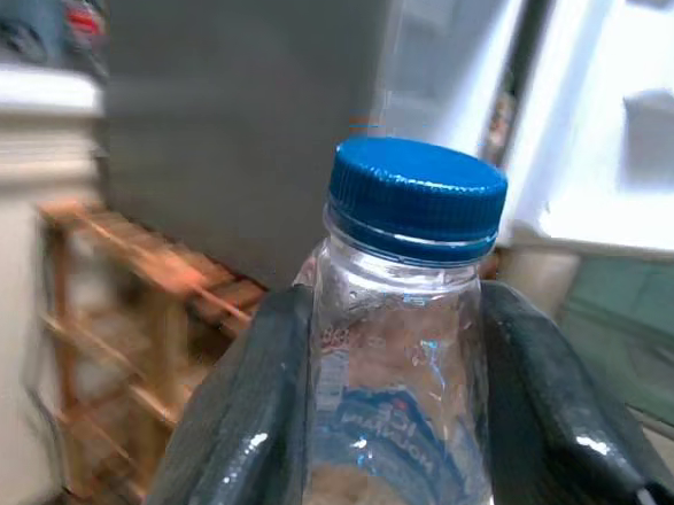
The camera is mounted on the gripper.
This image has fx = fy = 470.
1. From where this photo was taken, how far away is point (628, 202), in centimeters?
It's about 73.3 centimeters away.
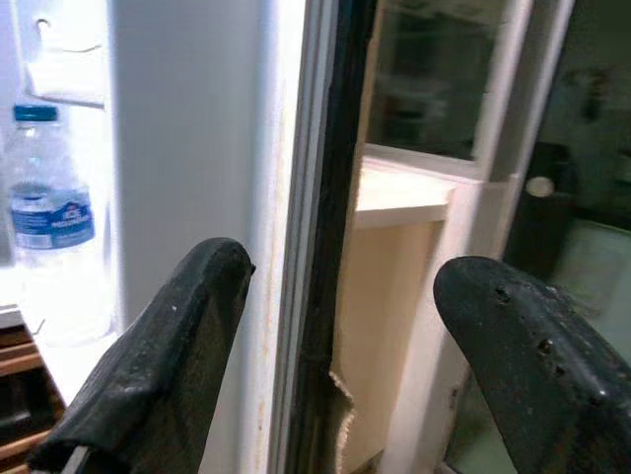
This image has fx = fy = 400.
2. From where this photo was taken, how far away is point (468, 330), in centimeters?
It's about 8.7 centimeters away.
